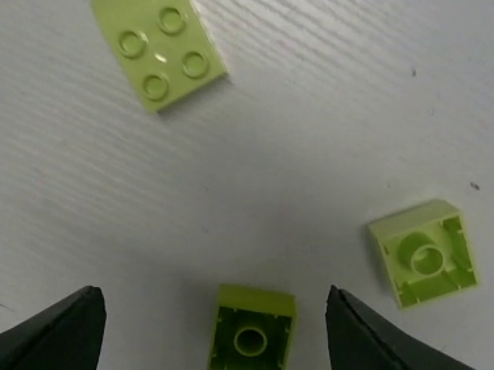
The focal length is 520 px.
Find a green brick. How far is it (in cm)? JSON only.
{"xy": [152, 29], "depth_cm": 17.5}
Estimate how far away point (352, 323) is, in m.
0.119
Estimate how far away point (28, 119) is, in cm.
20.4
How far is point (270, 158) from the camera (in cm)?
20.6
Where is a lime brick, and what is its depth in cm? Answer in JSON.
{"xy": [254, 319], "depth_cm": 20.7}
